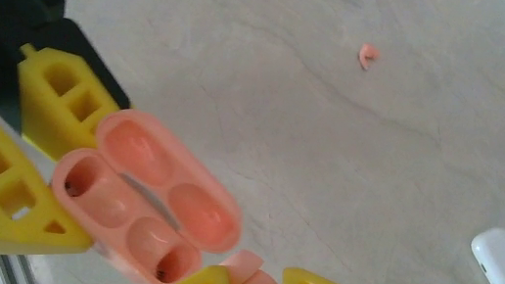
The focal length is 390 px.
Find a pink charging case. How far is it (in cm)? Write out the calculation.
Position in the image: (153, 241)
Edges: (96, 150), (200, 261)
Size in the image = sqrt((200 - 96)^2 + (261 - 150)^2) = 152 px
True size ≈ 5.3 cm
Depth = focal length * true size / size in the image = 390 * 5.3 / 152 = 13.6 cm
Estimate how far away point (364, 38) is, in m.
0.48
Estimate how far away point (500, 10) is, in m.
0.52
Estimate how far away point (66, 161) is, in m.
0.13
